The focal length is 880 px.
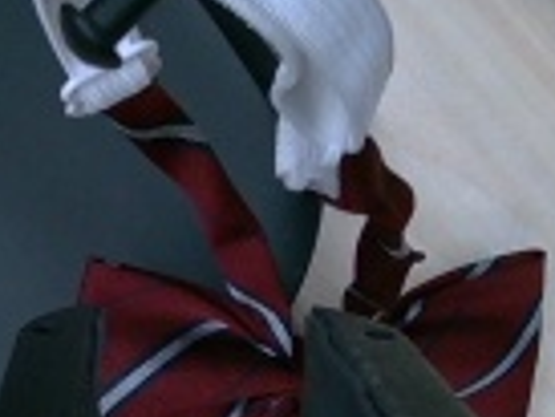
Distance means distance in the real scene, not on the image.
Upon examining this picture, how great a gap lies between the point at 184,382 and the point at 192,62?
10.6 centimetres

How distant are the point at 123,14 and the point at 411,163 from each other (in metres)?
0.191

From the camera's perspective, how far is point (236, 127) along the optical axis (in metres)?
0.272

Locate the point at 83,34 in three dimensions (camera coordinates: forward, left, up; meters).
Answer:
(0.091, 0.020, 0.018)

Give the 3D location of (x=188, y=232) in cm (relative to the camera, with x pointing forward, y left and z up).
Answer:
(26.8, 2.7, -0.7)

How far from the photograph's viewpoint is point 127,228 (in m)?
0.268

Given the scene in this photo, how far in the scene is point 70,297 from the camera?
0.264 metres

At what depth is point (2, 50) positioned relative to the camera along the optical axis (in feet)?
0.901

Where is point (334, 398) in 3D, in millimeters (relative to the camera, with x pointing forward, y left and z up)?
(91, -6, -20)

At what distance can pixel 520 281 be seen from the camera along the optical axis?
248 millimetres

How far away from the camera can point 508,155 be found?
0.276 m

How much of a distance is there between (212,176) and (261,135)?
80 millimetres

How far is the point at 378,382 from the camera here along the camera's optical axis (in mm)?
84

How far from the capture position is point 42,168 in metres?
0.269

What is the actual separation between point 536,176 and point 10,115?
15.8cm

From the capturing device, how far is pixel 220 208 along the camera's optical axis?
0.200 m

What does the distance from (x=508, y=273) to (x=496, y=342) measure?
18mm
